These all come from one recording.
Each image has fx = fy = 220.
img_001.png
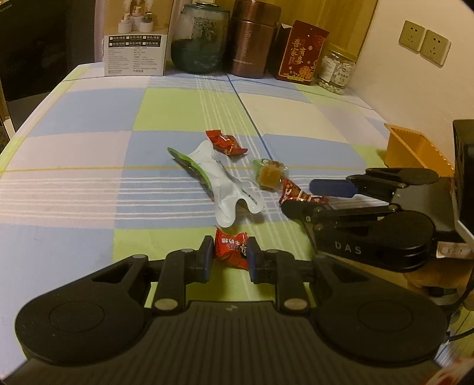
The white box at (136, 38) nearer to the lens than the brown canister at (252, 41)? yes
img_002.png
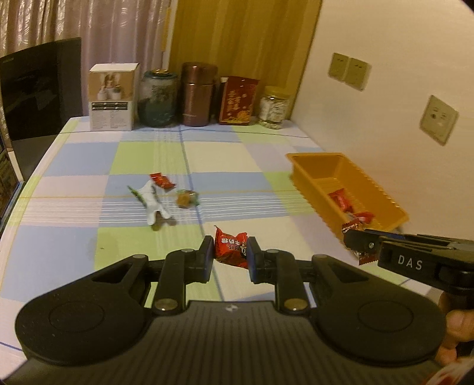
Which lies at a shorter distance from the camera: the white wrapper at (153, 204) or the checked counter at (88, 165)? Going with the white wrapper.
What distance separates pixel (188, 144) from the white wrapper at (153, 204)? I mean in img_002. Around 26.5 cm, point to point.
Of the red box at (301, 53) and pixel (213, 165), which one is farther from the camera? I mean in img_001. The red box at (301, 53) is farther.
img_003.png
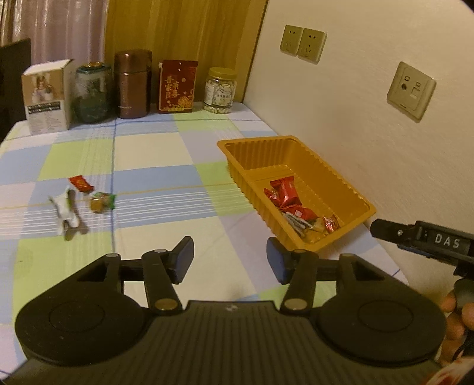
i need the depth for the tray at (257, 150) It's roughly 47.3 cm from the lens.
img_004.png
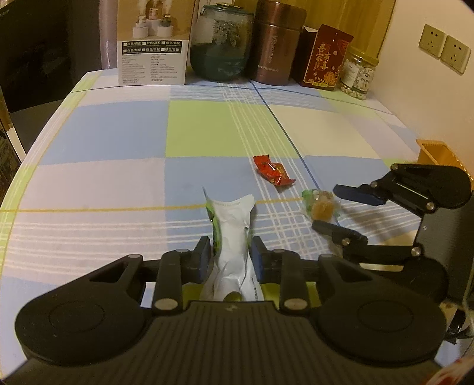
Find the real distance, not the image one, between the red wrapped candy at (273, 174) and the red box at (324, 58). That's roughly 39.0 cm.
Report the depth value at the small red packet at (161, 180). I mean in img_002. Estimated at 42.8 cm.
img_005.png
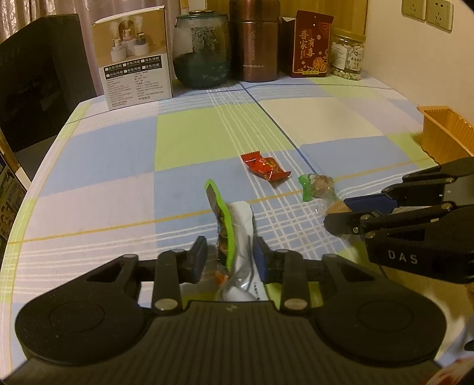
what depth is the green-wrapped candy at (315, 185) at 21.0 cm or so.
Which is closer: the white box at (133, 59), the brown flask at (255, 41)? The closer one is the white box.
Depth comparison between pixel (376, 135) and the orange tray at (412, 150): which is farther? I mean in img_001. That's pixel (376, 135).
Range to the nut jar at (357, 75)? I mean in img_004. That's 47.8 cm.
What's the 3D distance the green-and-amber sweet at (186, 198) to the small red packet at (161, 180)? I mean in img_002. Somewhere around 7.5 cm.
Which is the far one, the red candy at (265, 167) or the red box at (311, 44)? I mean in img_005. Probably the red box.
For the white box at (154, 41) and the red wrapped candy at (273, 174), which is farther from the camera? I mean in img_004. The white box, by depth.
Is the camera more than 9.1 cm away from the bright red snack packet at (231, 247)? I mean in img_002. yes
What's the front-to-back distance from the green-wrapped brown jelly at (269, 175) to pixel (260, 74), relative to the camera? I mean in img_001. Pixel (260, 74) sits 25.5 cm further back.
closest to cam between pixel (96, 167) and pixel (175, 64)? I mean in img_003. The nearer one is pixel (96, 167).
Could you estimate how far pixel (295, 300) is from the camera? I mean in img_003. It's 6.3 cm away.
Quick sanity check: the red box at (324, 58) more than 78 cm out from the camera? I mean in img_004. no
